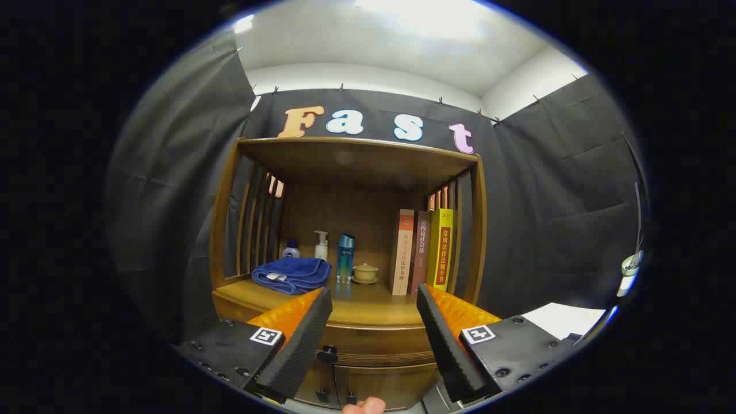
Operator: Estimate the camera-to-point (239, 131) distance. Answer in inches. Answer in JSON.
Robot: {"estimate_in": 37.2}
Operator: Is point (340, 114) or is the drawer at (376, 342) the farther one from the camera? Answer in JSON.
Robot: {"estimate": "point (340, 114)"}
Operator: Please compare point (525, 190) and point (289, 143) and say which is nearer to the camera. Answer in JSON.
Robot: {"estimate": "point (289, 143)"}
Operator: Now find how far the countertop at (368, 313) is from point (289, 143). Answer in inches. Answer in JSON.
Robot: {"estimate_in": 17.6}
